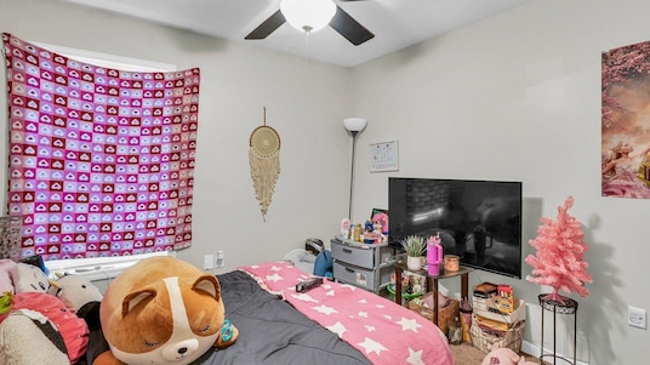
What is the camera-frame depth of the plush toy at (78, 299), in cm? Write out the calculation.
Edge pixels: (48, 280), (99, 325)
Actual span across the line of sight ≈ 33.4 cm
Apparent span = √((99 - 48)² + (325 - 280)²) = 68 px
Focal length ≈ 350 px
Distance = focal length · actual span / apparent span = 350 · 33.4 / 68 = 171.9 cm
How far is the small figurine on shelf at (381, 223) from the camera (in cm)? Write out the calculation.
Edge pixels: (381, 212), (381, 234)
Actual span across the line of sight ≈ 22.7 cm
Apparent span = 234 - 212 = 22 px
Distance = focal length · actual span / apparent span = 350 · 22.7 / 22 = 361.1 cm
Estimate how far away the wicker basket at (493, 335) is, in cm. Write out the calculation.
Edge pixels: (470, 333), (523, 333)
Actual span across the line of sight ≈ 38.1 cm
Apparent span = 523 - 470 = 53 px
Distance = focal length · actual span / apparent span = 350 · 38.1 / 53 = 251.6 cm
